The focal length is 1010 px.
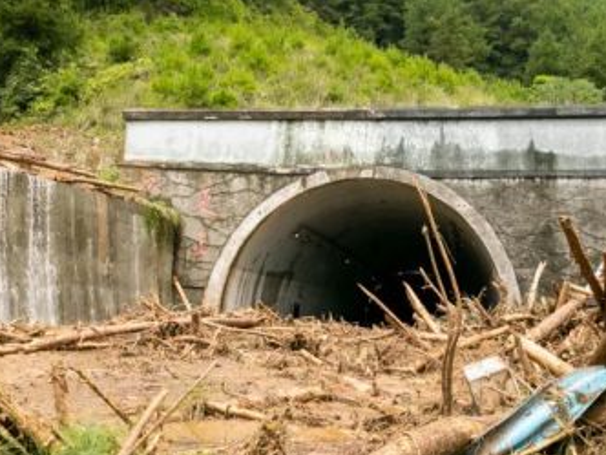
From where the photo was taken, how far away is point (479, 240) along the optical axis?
14435 mm

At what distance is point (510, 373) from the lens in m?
6.05

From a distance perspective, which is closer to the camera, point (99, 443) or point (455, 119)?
point (99, 443)

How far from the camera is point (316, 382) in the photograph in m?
8.04

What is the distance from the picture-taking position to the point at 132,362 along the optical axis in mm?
8785

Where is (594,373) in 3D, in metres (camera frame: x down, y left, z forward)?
(0.79, -1.58, 5.47)

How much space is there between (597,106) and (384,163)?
306 centimetres

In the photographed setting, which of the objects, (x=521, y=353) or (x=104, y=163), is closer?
(x=521, y=353)

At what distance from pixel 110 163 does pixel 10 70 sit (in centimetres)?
555

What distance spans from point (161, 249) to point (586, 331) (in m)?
8.54

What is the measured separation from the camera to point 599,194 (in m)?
13.9

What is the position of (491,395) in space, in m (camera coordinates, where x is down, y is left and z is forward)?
(0.99, -1.12, 5.96)

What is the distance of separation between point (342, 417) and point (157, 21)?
72.6ft

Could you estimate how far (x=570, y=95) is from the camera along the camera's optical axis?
88.8 ft

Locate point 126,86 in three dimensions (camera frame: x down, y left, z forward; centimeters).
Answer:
(-278, 348, 1979)

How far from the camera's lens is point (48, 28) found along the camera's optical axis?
67.4ft

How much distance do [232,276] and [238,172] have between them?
154cm

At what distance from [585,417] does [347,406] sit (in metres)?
1.94

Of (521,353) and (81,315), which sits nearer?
(521,353)

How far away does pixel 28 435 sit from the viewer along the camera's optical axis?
318 cm

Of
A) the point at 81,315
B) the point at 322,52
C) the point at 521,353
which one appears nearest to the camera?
the point at 521,353

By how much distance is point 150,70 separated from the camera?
2112cm

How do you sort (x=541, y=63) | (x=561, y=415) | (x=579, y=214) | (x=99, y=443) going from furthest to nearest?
1. (x=541, y=63)
2. (x=579, y=214)
3. (x=561, y=415)
4. (x=99, y=443)
